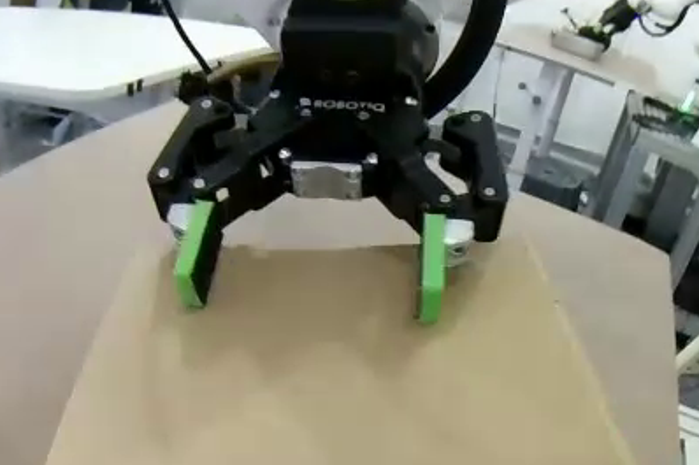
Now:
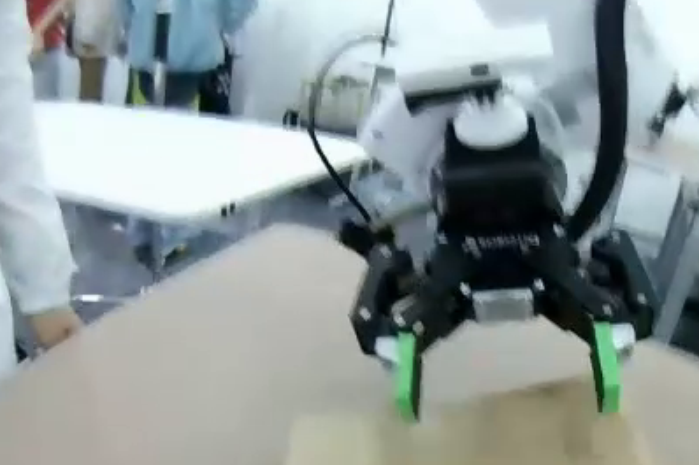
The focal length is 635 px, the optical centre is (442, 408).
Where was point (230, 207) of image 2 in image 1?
[137, 86]
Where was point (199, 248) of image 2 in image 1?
hidden
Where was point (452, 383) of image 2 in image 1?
[365, 239]
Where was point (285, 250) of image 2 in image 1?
hidden
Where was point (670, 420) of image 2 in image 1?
[616, 292]
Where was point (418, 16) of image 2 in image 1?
out of view
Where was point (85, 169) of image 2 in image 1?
out of view
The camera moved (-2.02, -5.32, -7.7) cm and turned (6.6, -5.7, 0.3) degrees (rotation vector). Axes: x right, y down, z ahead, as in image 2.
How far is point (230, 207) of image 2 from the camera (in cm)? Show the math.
Same point in image 1: (137, 86)
Lens distortion: too large to triangulate
Depth ~ 87.1 cm
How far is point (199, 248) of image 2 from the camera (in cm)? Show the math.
Same point in image 1: hidden, so can't triangulate
Depth ~ 239.8 cm
